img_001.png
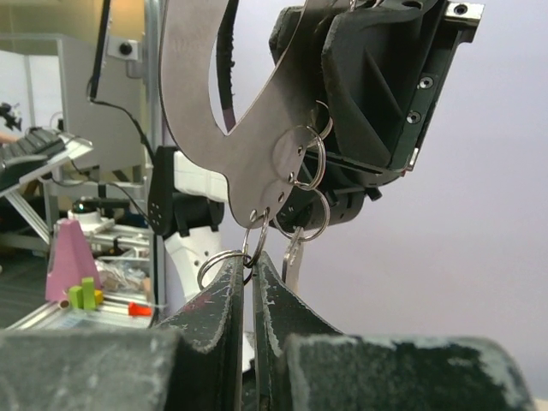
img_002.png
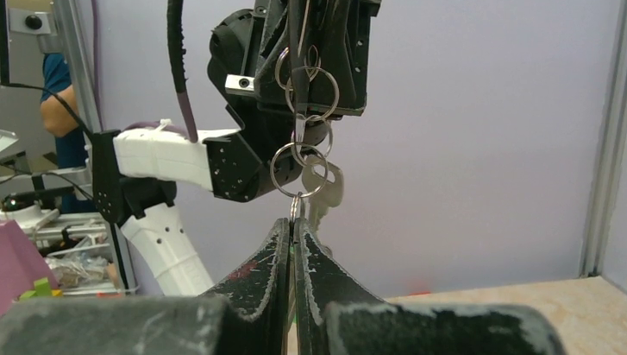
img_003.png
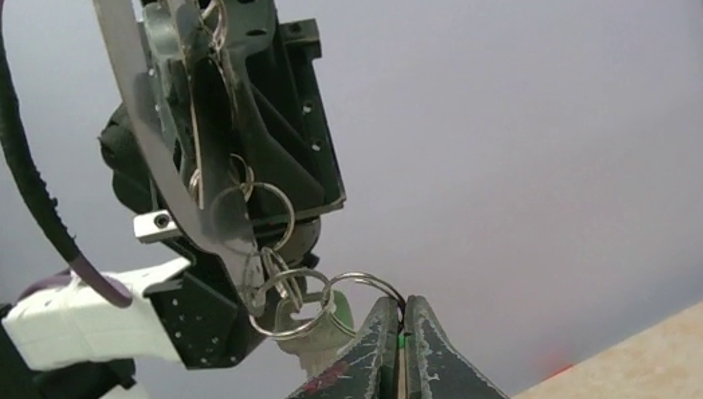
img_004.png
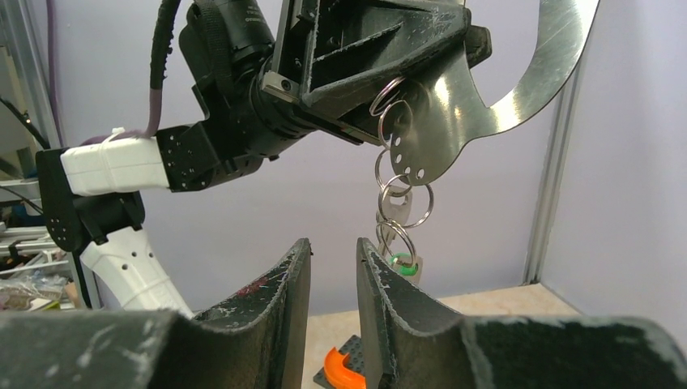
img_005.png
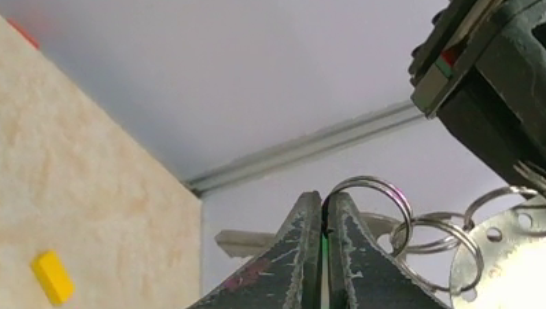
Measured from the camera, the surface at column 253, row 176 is 1018 mm away.
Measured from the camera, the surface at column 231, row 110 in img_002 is 318 mm away.
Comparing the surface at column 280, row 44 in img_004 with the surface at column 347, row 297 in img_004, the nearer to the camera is the surface at column 280, row 44 in img_004.
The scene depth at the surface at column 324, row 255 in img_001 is 741 mm.
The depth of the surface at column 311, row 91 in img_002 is 184 mm.
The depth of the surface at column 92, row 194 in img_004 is 394 mm.
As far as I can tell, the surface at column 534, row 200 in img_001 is 649 mm from the camera.
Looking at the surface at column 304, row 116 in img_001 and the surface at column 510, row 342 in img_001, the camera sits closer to the surface at column 304, row 116 in img_001.
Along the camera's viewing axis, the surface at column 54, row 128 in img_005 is 715 mm out.
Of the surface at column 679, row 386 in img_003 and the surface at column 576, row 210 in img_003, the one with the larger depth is the surface at column 576, row 210 in img_003.
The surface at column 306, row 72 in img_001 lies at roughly 158 mm from the camera.
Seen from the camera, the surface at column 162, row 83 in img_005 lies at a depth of 867 mm.
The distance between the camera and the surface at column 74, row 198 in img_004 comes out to 397 mm.
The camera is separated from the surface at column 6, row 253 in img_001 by 3053 mm.
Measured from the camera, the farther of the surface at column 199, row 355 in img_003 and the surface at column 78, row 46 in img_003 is the surface at column 78, row 46 in img_003.
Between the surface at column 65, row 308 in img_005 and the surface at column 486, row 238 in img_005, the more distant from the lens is the surface at column 65, row 308 in img_005.
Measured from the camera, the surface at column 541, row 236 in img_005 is 149 mm away.
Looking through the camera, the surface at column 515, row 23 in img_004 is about 704 mm away.
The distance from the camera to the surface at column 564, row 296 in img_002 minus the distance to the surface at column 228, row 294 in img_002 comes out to 678 mm.
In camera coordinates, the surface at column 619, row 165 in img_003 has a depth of 790 mm.
